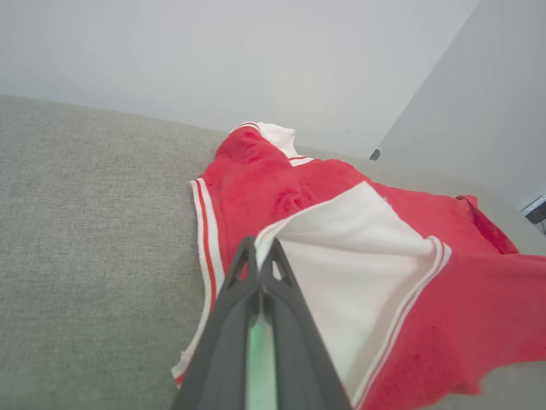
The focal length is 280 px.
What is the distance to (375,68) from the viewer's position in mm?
538

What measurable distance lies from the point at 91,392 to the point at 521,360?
325 mm

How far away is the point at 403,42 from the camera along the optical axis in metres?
0.509

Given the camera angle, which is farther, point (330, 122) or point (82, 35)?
point (330, 122)

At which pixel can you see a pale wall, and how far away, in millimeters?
(185, 52), 430 millimeters

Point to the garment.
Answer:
(497, 308)

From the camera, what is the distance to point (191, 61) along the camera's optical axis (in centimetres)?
44.2

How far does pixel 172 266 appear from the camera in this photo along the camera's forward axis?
0.186 m

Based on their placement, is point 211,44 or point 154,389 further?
point 211,44

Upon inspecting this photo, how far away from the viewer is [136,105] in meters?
0.467

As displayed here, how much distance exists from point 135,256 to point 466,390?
25.1cm

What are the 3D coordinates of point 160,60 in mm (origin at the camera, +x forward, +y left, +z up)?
(428, 180, 232)

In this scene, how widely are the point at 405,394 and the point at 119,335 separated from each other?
17.5 cm

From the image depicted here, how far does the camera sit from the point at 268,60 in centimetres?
47.4

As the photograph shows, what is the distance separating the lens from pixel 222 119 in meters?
0.534

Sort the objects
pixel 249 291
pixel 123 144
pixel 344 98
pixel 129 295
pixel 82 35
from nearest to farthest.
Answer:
pixel 249 291 < pixel 129 295 < pixel 123 144 < pixel 82 35 < pixel 344 98

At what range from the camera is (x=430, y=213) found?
34.4cm

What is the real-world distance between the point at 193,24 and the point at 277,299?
462 millimetres

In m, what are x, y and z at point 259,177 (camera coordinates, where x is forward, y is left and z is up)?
(0.235, 0.012, 0.023)
